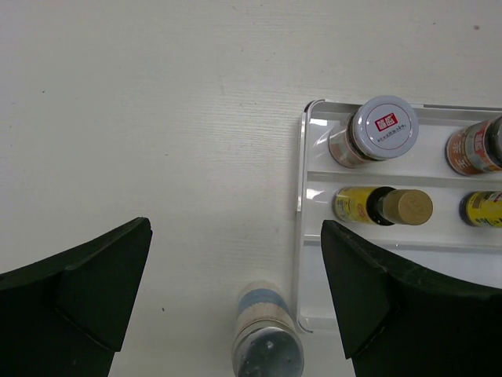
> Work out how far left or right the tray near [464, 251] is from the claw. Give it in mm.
282 right
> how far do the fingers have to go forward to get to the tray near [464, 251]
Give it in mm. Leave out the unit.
105
